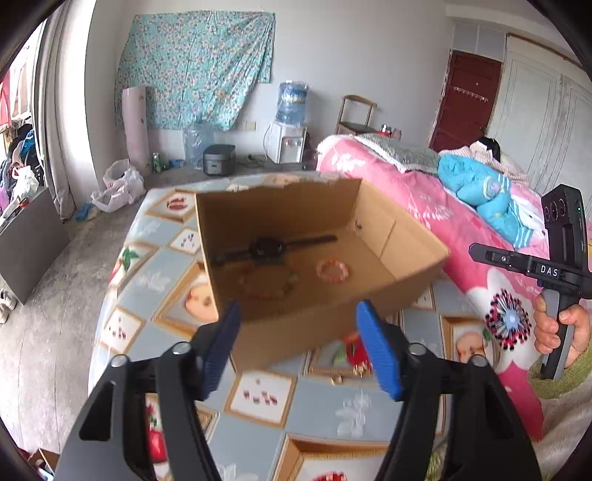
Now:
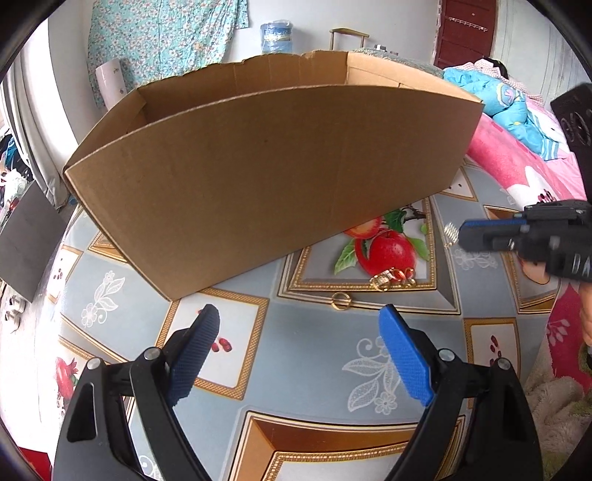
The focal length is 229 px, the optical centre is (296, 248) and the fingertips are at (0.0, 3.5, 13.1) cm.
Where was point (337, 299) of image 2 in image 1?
[334, 379]
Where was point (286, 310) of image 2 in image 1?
[307, 383]
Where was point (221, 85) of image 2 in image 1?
[264, 204]
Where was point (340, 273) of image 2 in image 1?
[337, 364]
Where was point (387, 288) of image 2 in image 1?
[362, 374]
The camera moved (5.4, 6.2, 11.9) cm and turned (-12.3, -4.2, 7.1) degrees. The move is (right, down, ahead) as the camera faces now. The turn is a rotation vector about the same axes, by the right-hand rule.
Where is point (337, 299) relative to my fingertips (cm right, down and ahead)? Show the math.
In image 1: (334, 379)
Lens distortion: too large to triangulate
Depth by eye ~ 14.8 cm
Right of the camera = (x - centre x) * depth / focal length = (337 - 296) * 14.8 / 229 = 2.6 cm
Down from the camera = (y - centre y) * depth / focal length = (299 - 248) * 14.8 / 229 = 3.3 cm
From the fingertips = (right, down, depth) - fingertips = (2.6, 3.3, 14.8) - (0.0, 3.5, 13.1) = (2.6, -0.2, 1.7) cm
Between the fingers? no
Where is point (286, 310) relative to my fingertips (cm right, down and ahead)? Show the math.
In image 1: (307, 383)
Lens distortion: too large to triangulate
Depth by eye ~ 14.5 cm
Right of the camera ~ -0.7 cm
Down from the camera ~ 4.1 cm
From the fingertips = (right, down, depth) - fingertips = (-0.7, 4.1, 14.5) - (0.0, 3.5, 13.1) = (-0.7, 0.6, 1.4) cm
Between the fingers? maybe
